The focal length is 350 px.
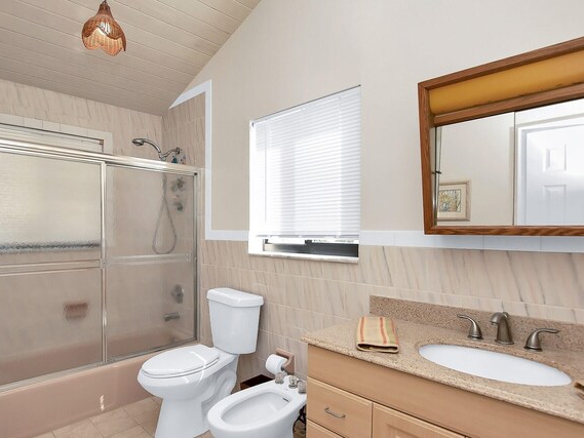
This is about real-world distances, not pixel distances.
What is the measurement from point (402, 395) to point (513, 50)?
1.33 metres

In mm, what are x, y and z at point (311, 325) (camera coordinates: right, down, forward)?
(114, 626, 2051)

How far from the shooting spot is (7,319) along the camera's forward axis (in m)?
2.05

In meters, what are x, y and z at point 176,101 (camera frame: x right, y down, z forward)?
(-1.07, -1.09, 3.22)

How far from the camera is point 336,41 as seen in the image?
194 cm

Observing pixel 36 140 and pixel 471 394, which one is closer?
pixel 471 394

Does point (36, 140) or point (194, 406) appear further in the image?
point (36, 140)

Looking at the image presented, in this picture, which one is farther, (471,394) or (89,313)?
(89,313)

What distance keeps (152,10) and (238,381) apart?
2635 millimetres

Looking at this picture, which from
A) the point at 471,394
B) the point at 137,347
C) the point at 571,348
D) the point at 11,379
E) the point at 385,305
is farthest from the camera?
the point at 137,347

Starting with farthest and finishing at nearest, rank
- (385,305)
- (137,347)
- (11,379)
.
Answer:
(137,347), (11,379), (385,305)

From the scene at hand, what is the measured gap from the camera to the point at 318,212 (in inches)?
84.4

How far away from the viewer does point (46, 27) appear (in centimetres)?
227

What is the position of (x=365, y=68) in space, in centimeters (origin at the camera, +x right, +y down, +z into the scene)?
(38, -78, 180)

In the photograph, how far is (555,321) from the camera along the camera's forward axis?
1250mm

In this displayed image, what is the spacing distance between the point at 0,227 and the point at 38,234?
0.61 feet

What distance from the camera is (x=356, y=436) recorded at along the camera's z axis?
124 cm

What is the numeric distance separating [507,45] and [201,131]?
2.24 meters

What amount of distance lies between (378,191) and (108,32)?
1597 millimetres

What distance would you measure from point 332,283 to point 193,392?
3.32 ft

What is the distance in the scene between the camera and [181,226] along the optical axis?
289 centimetres

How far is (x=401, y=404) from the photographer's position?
1.13 metres

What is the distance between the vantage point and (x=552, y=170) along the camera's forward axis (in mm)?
1227
